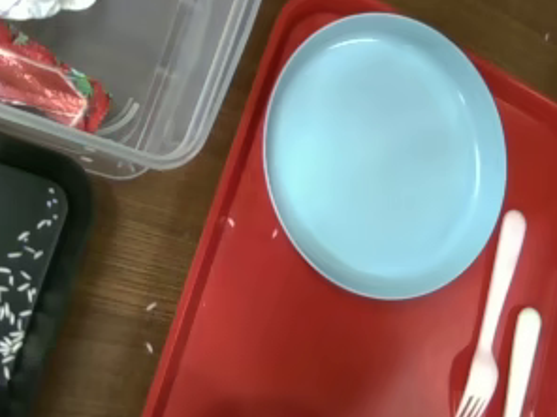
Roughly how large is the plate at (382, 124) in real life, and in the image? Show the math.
Real size ≈ 18.4 cm
Edges: (384, 14), (384, 297)
Size in pixels = 297 − 14 = 283 px
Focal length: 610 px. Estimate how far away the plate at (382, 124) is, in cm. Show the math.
Depth = focal length × real size ÷ size in pixels = 610 × 18.4 ÷ 283 = 39.7 cm
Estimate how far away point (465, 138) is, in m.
0.43
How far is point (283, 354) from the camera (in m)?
0.37
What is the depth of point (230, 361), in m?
0.36
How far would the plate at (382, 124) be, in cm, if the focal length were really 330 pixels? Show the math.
Depth = focal length × real size ÷ size in pixels = 330 × 18.4 ÷ 283 = 21.5 cm
